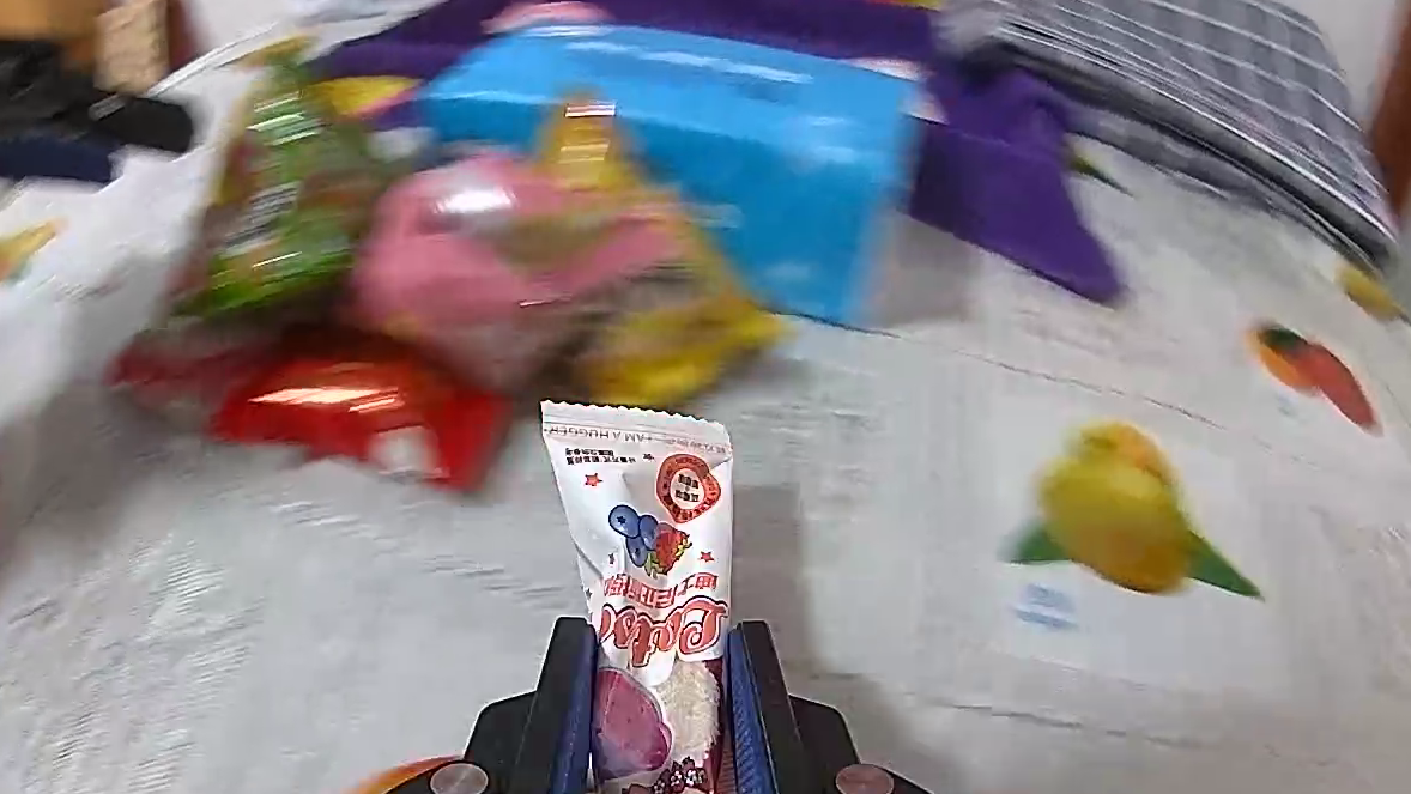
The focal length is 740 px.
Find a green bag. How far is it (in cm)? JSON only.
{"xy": [277, 202], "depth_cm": 15.7}
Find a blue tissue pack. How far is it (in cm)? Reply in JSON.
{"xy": [684, 143], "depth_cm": 19.9}
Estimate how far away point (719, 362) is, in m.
0.199
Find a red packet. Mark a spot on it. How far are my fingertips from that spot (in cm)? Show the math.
Where the fingertips would meet: pixel (668, 656), depth ≈ 12.9 cm
Red packet: pixel (361, 406), depth ≈ 16.6 cm
Ahead = object depth − fingertip depth = 16.6 − 12.9 = 3.7 cm
Right of the fingertips ≈ -7.3 cm
Down from the fingertips ≈ -4.8 cm
Straight-line distance = √(ahead² + right² + down²) = √(3.7² + (-7.3)² + (-4.8)²) = 9.5 cm
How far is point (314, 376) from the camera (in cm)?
16.9
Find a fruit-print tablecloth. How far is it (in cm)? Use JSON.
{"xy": [1007, 478], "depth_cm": 18.4}
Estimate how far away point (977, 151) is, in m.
0.246
